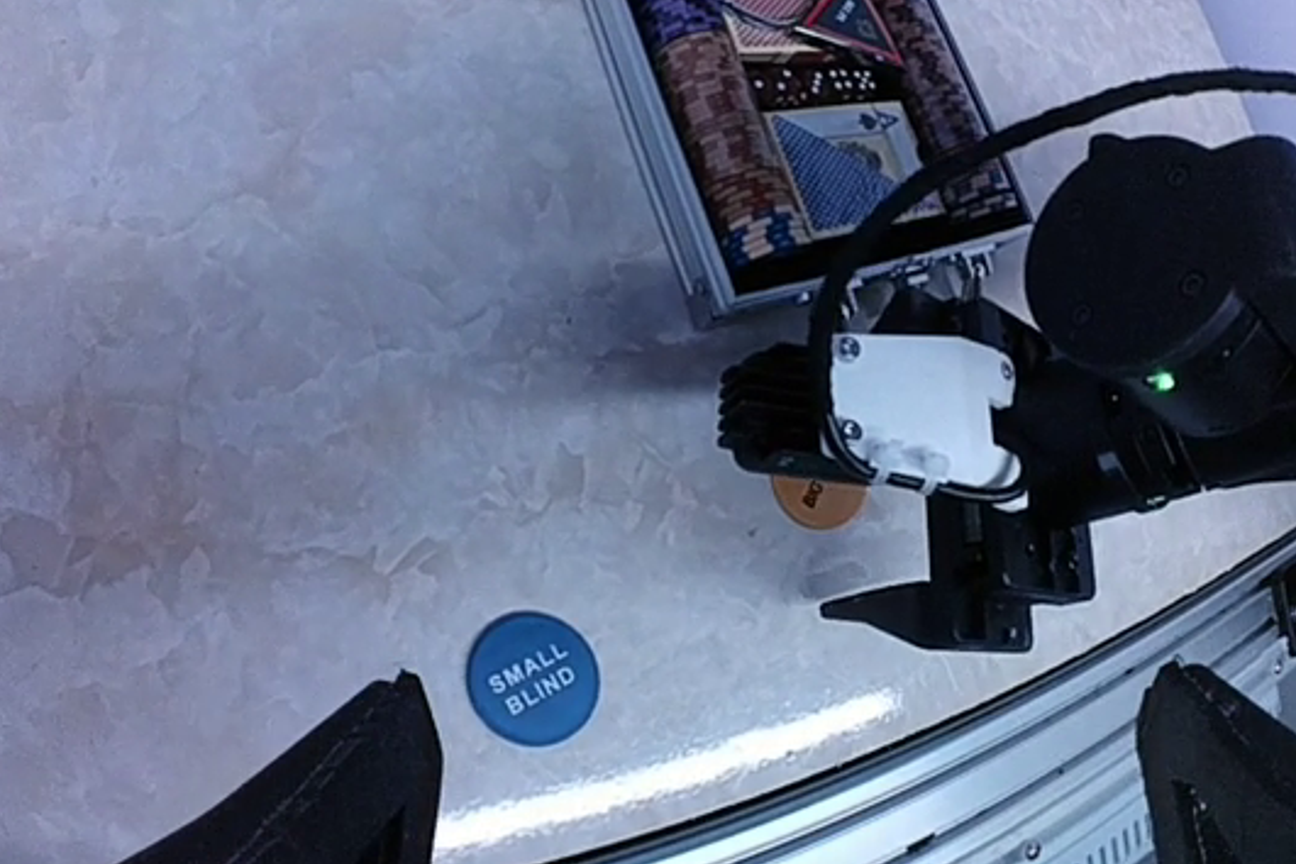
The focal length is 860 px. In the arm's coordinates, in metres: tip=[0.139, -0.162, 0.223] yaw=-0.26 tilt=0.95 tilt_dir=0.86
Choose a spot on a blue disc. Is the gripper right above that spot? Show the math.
Blue disc: at (533, 672)
Going straight down, the gripper lands at: (452, 654)
Error right in the image ≈ 0.029 m
Error up in the image ≈ -0.006 m
Image right, in the arm's axes = (cos(yaw), sin(yaw)) = (cos(-0.26), sin(-0.26)) = (0.966, -0.257)
Image up, in the arm's axes = (-sin(yaw), cos(yaw)) = (0.257, 0.966)
Move = error right × image right + error up × image up = 0.029 × (0.966, -0.257) + (-0.006) × (0.257, 0.966) = (0.026, -0.013) m
Goal = tip + move = (0.139, -0.162) + (0.026, -0.013) = (0.165, -0.175) m
Distance to move = √(0.026² + (-0.013)²) = 0.029 m
Lined up (within 0.02 m)? 0.029 ≥ 0.02, so no
